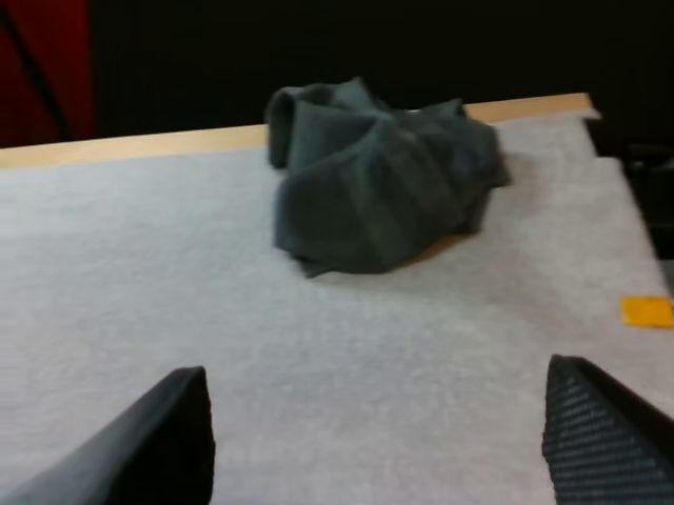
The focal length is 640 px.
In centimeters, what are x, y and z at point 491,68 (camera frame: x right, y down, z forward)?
(23.8, -31.4, 104.6)

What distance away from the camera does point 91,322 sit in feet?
1.890

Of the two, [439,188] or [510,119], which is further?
[510,119]

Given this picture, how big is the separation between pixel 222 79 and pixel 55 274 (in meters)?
0.698

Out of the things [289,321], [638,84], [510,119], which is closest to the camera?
[289,321]

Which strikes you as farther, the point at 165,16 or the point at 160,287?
the point at 165,16

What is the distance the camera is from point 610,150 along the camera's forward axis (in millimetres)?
641

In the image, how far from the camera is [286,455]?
1.431 feet

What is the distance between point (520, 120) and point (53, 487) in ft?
2.263

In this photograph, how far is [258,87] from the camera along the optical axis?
122.2 cm

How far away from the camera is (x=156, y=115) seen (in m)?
1.343

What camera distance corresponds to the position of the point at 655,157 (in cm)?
66.0

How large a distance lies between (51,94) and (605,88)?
3.111 feet

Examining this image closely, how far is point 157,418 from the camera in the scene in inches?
3.51

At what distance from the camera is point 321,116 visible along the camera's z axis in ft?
1.838

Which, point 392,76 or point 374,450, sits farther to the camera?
point 392,76

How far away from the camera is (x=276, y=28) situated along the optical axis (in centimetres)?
113.0

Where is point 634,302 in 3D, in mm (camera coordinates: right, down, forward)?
(220, 31, 491)

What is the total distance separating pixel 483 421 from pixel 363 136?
0.256m

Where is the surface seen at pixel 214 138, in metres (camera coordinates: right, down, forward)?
(-0.158, -0.150, 0.779)

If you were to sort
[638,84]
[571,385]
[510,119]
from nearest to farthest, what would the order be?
1. [571,385]
2. [510,119]
3. [638,84]

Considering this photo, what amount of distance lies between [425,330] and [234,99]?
2.906 feet

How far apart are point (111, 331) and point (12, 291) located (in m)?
0.139
